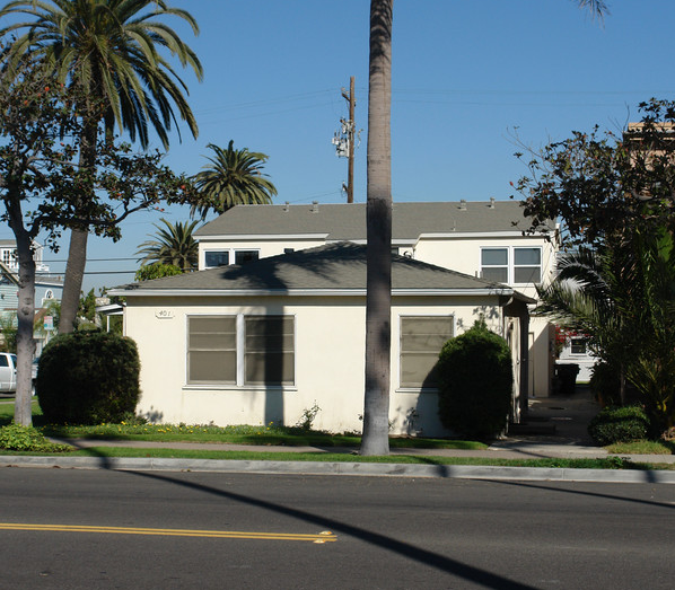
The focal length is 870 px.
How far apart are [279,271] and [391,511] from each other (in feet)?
37.3

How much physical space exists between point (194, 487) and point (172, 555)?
4164 mm

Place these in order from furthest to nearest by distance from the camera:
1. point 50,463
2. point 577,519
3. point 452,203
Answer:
point 452,203 → point 50,463 → point 577,519

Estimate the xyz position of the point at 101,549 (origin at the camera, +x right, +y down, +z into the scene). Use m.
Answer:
(-2.17, 2.34, 7.99)

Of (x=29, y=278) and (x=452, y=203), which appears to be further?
(x=452, y=203)

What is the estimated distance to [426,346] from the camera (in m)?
18.8

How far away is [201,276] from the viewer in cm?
2085

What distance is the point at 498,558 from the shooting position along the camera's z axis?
7743 millimetres

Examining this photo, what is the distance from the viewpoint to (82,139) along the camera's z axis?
17320 millimetres

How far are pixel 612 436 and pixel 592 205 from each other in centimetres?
446

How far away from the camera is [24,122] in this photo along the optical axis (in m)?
16.1

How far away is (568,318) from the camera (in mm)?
17558

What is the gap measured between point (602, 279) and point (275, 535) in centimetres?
1169

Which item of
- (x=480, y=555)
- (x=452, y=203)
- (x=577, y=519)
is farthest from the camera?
(x=452, y=203)

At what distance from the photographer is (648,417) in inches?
658

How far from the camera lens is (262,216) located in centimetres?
4194

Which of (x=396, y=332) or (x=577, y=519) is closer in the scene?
(x=577, y=519)

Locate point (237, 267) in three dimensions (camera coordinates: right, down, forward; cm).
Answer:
(-253, -69, 2194)

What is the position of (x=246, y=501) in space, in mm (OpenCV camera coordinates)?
(-1121, 2548, 10737)

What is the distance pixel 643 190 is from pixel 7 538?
12633 millimetres

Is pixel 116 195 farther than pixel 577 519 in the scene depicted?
Yes

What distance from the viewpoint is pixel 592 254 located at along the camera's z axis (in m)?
18.2

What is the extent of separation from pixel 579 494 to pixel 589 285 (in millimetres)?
7488
